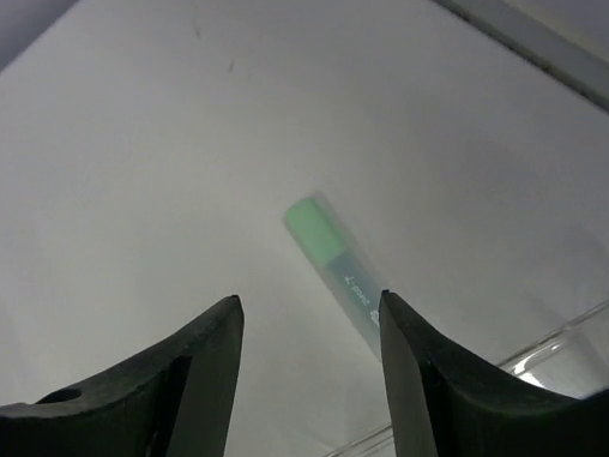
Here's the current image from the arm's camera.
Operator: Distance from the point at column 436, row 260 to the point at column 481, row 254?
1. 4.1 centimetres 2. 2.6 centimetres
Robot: 2
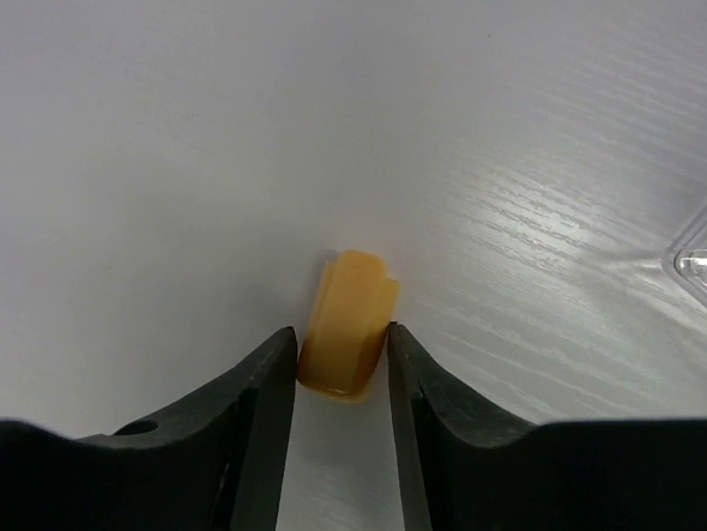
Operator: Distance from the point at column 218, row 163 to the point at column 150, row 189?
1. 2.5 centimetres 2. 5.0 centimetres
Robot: 1
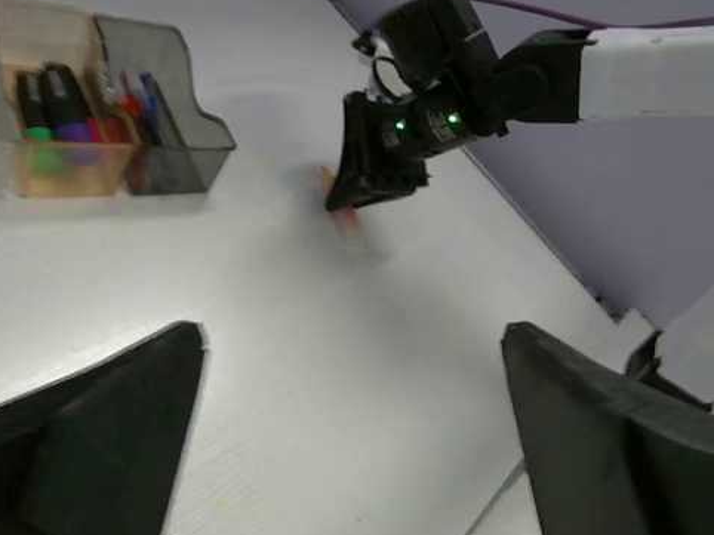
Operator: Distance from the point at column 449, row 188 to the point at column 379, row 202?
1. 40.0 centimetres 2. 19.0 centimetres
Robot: 2
